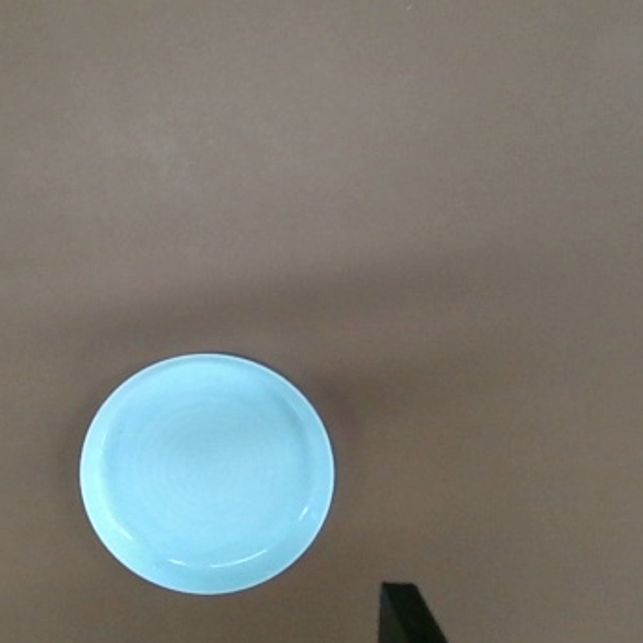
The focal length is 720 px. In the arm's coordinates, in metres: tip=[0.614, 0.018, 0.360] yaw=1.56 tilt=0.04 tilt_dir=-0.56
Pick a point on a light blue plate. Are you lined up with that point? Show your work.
Light blue plate: pixel (208, 458)
Going straight down, the gripper lands at: (213, 347)
Gap right in the picture ≈ -0.005 m
Gap up in the picture ≈ -0.083 m
Picture right, in the arm's axes = (cos(yaw), sin(yaw)) = (cos(1.56), sin(1.56)) = (0.011, 1.000)
Picture up, in the arm's axes = (-sin(yaw), cos(yaw)) = (-1.000, 0.011)
Move = gap right * picture right + gap up * picture up = -0.005 * (0.011, 1.000) + (-0.083) * (-1.000, 0.011) = (0.083, -0.006) m
Target = tip + move = (0.614, 0.018) + (0.083, -0.006) = (0.697, 0.012) m
Length of the move = sqrt(0.083^2 + (-0.006)^2) = 0.083 m
Lined up (within 0.02 m)? 0.083 >= 0.02, so no
